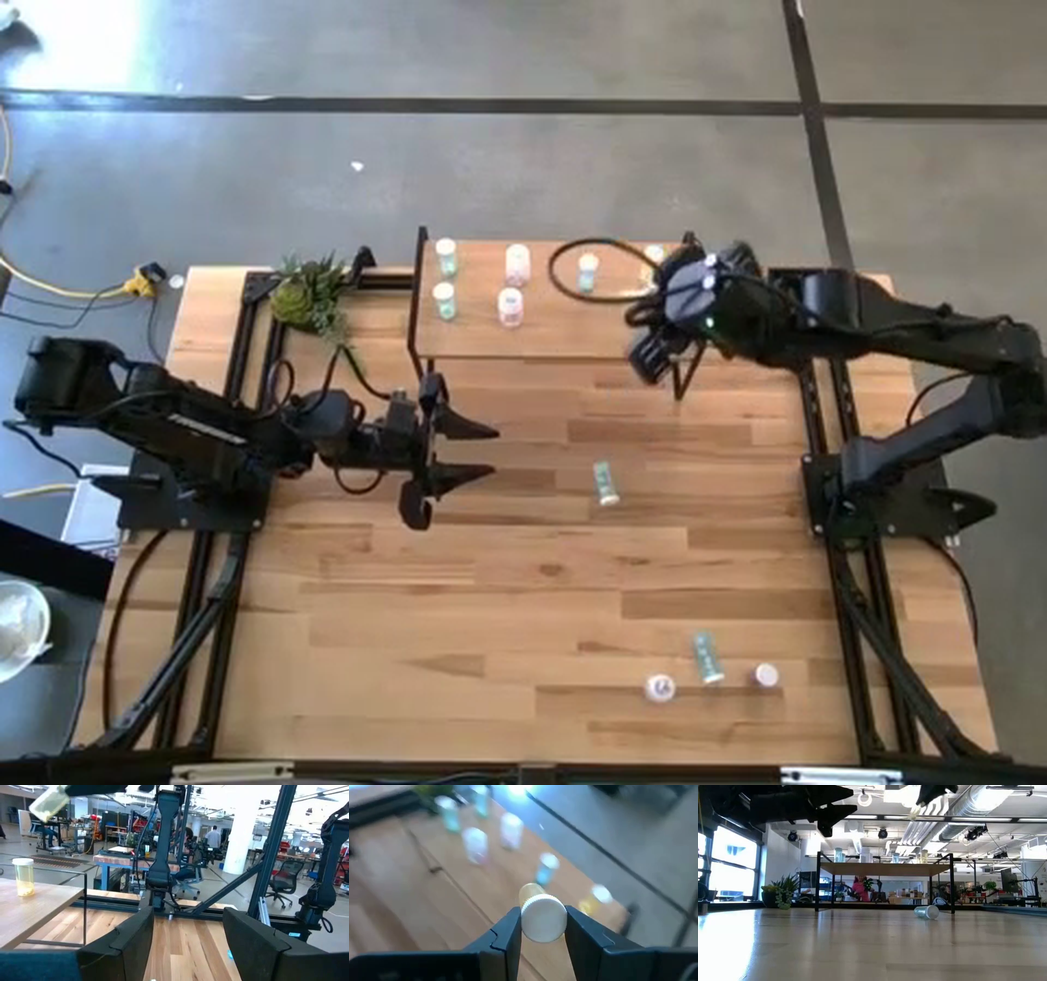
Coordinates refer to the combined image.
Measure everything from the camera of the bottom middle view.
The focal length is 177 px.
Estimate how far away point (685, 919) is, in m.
1.562
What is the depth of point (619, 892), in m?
1.580
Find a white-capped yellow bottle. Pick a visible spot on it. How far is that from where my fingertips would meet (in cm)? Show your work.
Where the fingertips would meet: pixel (544, 913), depth: about 10.9 cm
White-capped yellow bottle: pixel (541, 914), depth: about 9.5 cm
Ahead = object depth - fingertip depth = 9.5 - 10.9 = -1.4 cm
Right of the fingertips: about -0.3 cm
Down from the fingertips: about -0.1 cm
Straight-line distance = sqrt(ahead^2 + right^2 + down^2) = sqrt((-1.4)^2 + (-0.3)^2 + (-0.1)^2) = 1.4 cm
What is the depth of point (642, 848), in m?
1.937
